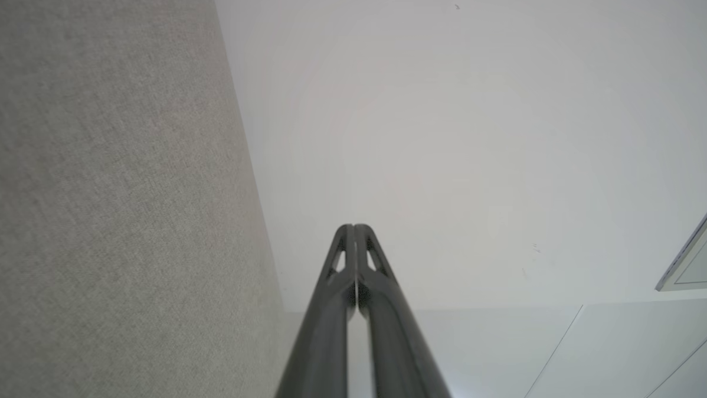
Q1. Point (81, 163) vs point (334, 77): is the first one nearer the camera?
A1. yes

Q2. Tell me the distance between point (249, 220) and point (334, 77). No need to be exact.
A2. approximately 0.31m

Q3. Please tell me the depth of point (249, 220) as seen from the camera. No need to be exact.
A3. approximately 0.39m

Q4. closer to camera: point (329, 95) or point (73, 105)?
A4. point (73, 105)

